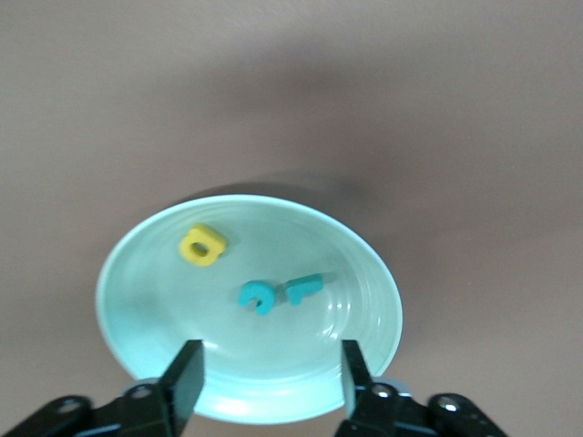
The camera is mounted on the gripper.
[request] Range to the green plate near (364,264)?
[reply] 21.3 centimetres
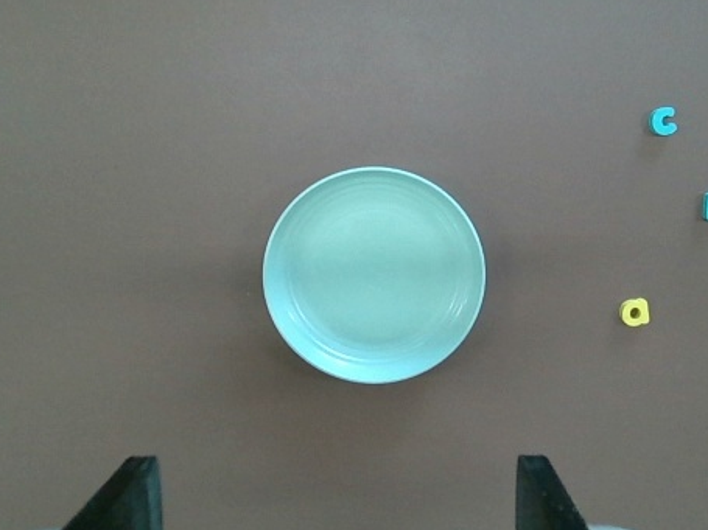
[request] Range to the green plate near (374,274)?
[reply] 55.6 centimetres
